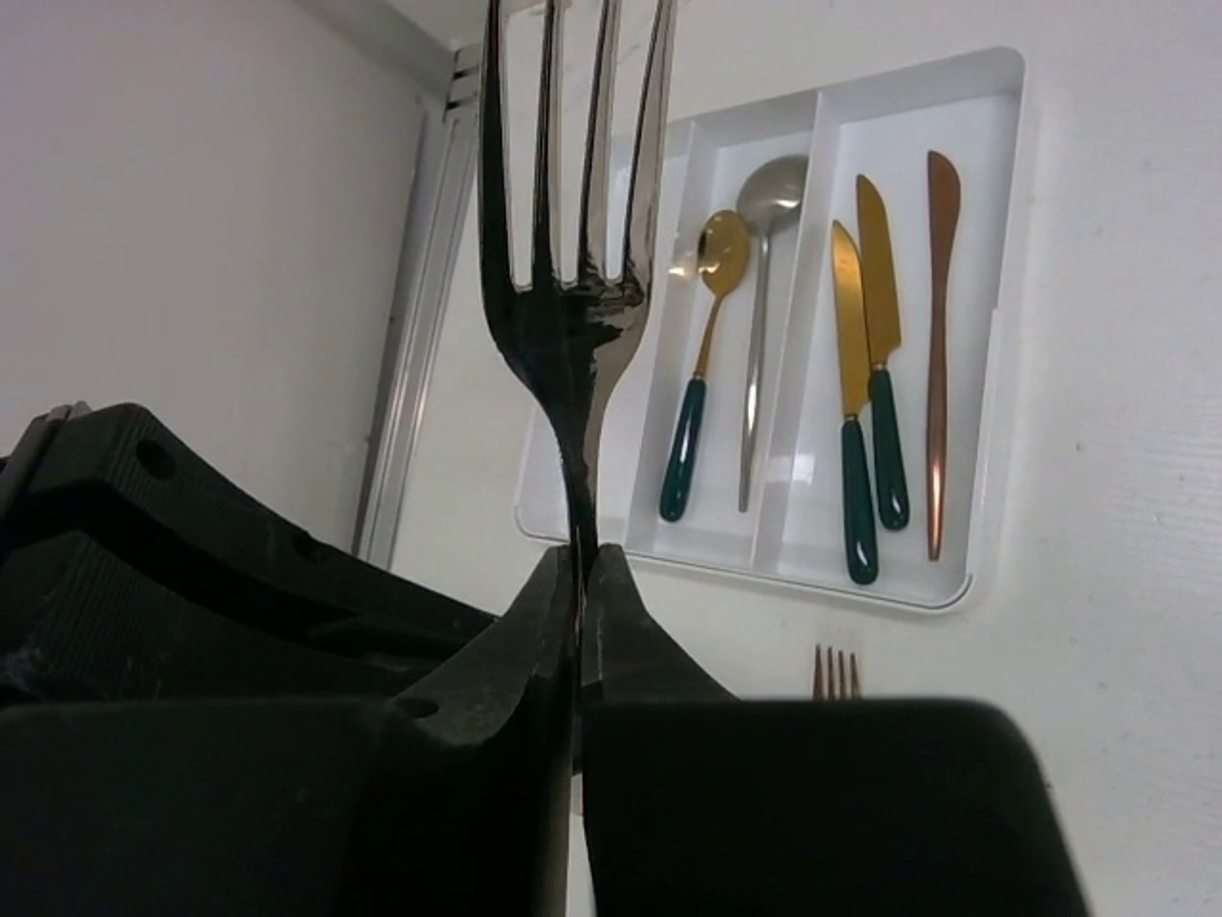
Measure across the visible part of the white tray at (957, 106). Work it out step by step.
True size: about 26.8 cm
Opposite edges: (789, 583), (843, 85)
Size in the image = sqrt((843 - 789)^2 + (583 - 85)^2) = 501 px
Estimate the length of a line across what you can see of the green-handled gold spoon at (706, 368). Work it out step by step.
True size: about 17.8 cm
Opposite edges: (685, 511), (730, 211)
Size in the image = sqrt((730 - 685)^2 + (511 - 211)^2) = 303 px
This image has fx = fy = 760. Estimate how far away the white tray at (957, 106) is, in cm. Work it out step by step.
Depth = focal length * true size / size in the image = 760 * 26.8 / 501 = 40.7 cm
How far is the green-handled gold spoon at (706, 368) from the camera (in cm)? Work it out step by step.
Depth = focal length * true size / size in the image = 760 * 17.8 / 303 = 44.6 cm
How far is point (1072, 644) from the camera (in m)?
0.323
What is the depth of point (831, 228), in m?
0.413
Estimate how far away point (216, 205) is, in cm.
59.2
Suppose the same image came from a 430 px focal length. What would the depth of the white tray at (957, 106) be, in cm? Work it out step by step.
Depth = focal length * true size / size in the image = 430 * 26.8 / 501 = 23.0 cm
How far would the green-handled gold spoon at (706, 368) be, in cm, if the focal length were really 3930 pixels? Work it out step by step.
Depth = focal length * true size / size in the image = 3930 * 17.8 / 303 = 230.9 cm
